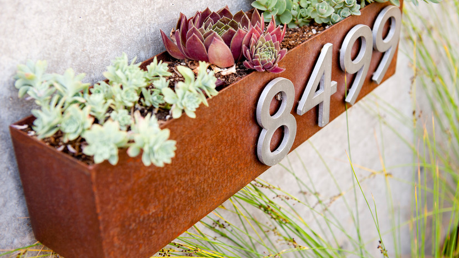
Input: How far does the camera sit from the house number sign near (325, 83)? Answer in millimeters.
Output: Its depth is about 874 mm.
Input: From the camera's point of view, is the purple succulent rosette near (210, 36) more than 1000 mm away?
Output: No
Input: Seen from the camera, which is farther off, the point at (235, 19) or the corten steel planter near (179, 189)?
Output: My answer is the point at (235, 19).
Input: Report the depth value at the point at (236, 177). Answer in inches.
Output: Maybe 31.0 in.
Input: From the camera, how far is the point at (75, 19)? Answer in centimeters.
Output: Maybe 71.8 cm.
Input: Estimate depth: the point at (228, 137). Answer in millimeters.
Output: Close to 749 mm.
